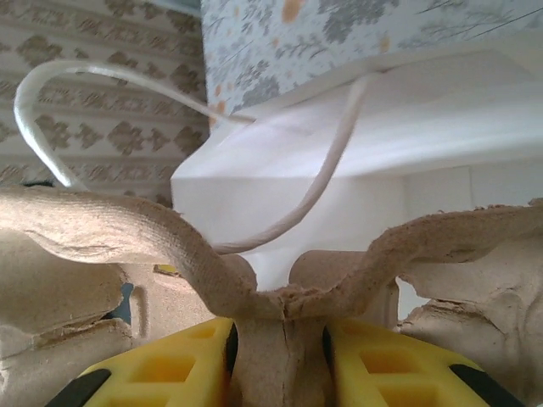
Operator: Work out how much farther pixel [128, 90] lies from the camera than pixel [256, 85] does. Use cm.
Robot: 10.3cm
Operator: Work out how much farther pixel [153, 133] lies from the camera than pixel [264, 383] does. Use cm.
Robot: 64.6cm
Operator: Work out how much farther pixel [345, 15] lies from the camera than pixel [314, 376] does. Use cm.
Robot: 34.9cm
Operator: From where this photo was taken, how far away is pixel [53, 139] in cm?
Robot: 59.3cm
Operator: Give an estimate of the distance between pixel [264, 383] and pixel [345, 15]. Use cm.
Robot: 45.7cm
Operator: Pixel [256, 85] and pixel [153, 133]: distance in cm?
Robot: 27.0cm
